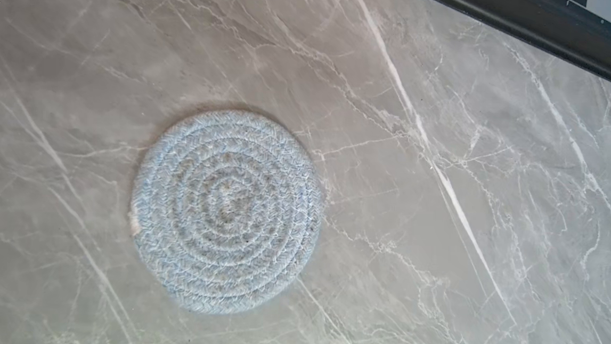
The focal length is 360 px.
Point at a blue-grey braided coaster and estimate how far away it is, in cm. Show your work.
Pixel: (225, 196)
Edge pixels: (164, 133), (288, 284)
Apparent span = √((288 − 164)² + (284 − 133)²) = 195 px
Actual span ≈ 10.6 cm
Depth = focal length × actual span ÷ apparent span = 360 × 10.6 ÷ 195 = 19.6 cm
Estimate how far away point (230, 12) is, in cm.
21.5
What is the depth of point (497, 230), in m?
0.274
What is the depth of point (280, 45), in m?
0.224
